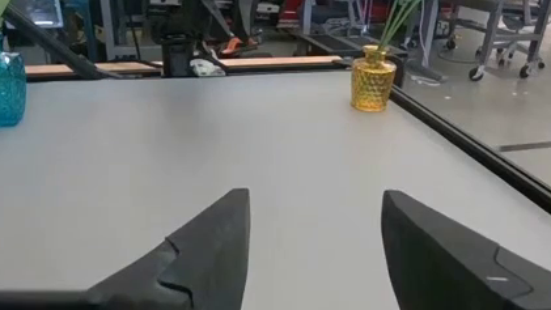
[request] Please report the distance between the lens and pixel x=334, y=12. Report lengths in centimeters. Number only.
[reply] 384.5
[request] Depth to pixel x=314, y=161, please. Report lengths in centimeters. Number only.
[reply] 53.4
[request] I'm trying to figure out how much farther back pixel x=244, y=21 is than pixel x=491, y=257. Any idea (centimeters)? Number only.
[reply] 42.7
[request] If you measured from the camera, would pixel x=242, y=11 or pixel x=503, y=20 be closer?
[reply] pixel x=242, y=11
